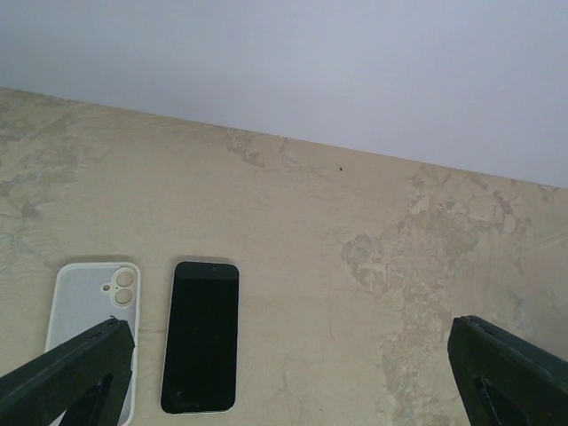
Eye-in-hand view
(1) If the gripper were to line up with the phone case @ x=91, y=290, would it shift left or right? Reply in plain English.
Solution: With respect to the fingers, the phone case @ x=91, y=290 is located on the left.
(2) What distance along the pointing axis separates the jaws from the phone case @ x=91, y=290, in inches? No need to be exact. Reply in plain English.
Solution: The forward offset of the phone case @ x=91, y=290 from the gripper's fingertips along the tool axis is 8 inches.
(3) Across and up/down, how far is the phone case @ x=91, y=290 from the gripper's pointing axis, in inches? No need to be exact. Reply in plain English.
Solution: To center the phone case @ x=91, y=290 on the tool axis, the gripper moves 8 inches left and 6 inches down.
